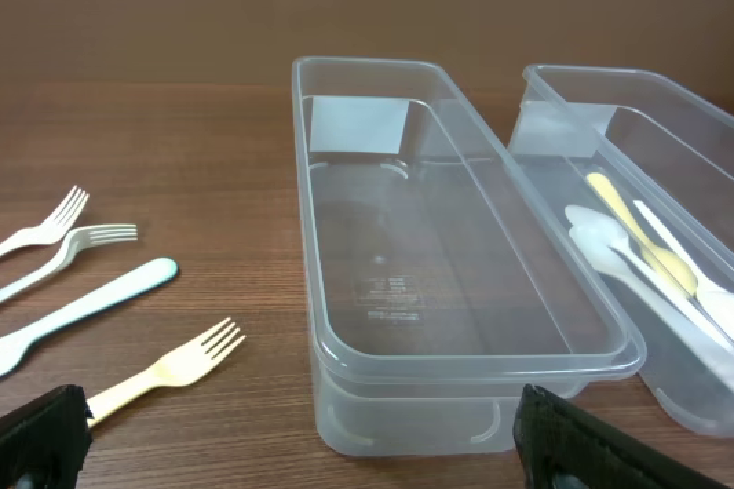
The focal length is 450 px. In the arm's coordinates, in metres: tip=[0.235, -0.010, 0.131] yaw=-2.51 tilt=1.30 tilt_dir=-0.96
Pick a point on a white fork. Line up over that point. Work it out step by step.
White fork: pixel (44, 234)
Where the gripper would land: below the picture
Offset right in the picture: about -0.190 m
Offset up in the picture: about 0.211 m
Picture right, in the arm's axes = (cos(yaw), sin(yaw)) = (cos(-2.51), sin(-2.51)) = (-0.807, -0.590)
Picture up, in the arm's axes = (-sin(yaw), cos(yaw)) = (0.590, -0.807)
Move = offset right * picture right + offset up * picture up = -0.190 * (-0.807, -0.590) + 0.211 * (0.590, -0.807) = (0.278, -0.058) m
Goal = tip + move = (0.235, -0.010) + (0.278, -0.058) = (0.513, -0.068) m
Length of the move = sqrt(0.278^2 + (-0.058)^2) = 0.284 m
Lined up already (within 0.02 m)? 0.284 >= 0.02, so no
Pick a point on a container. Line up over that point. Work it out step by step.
Container: pixel (463, 310)
Where the gripper would land: below the picture
Offset right in the picture: about 0.120 m
Offset up in the picture: about 0.157 m
Picture right, in the arm's axes = (cos(yaw), sin(yaw)) = (cos(-2.51), sin(-2.51)) = (-0.807, -0.590)
Picture up, in the arm's axes = (-sin(yaw), cos(yaw)) = (0.590, -0.807)
Move = offset right * picture right + offset up * picture up = 0.120 * (-0.807, -0.590) + 0.157 * (0.590, -0.807) = (-0.004, -0.197) m
Goal = tip + move = (0.235, -0.010) + (-0.004, -0.197) = (0.231, -0.207) m
Length of the move = sqrt((-0.004)^2 + (-0.197)^2) = 0.197 m
Lined up already (within 0.02 m)? 0.197 >= 0.02, so no
